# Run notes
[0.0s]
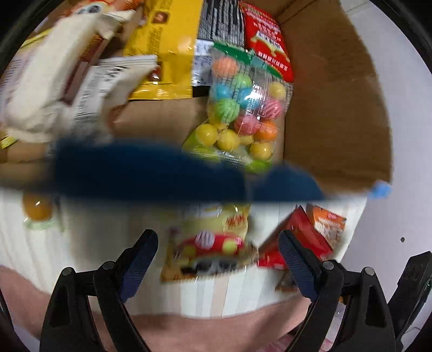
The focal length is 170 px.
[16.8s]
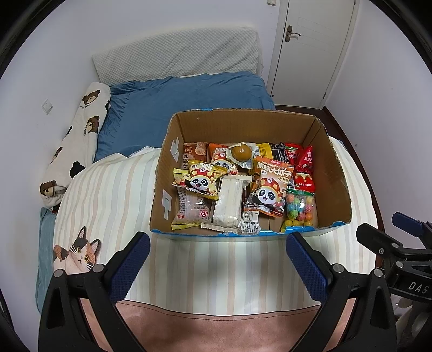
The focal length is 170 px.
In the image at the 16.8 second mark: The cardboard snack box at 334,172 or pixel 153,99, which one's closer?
The cardboard snack box at 334,172
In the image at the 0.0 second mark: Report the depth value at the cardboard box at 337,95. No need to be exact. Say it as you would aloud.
Nine centimetres
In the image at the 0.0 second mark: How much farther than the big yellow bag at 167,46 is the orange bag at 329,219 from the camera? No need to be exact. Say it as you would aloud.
Nine centimetres
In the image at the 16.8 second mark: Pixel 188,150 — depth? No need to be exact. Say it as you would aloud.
Thirty-nine centimetres
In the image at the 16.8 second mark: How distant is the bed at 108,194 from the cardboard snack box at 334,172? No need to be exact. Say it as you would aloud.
Fifty-one centimetres
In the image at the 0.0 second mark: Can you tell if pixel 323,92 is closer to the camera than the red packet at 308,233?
Yes
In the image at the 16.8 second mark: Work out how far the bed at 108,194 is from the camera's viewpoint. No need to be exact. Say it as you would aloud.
Thirty-four centimetres
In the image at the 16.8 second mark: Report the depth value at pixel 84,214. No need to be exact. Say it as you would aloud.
Thirty-two centimetres
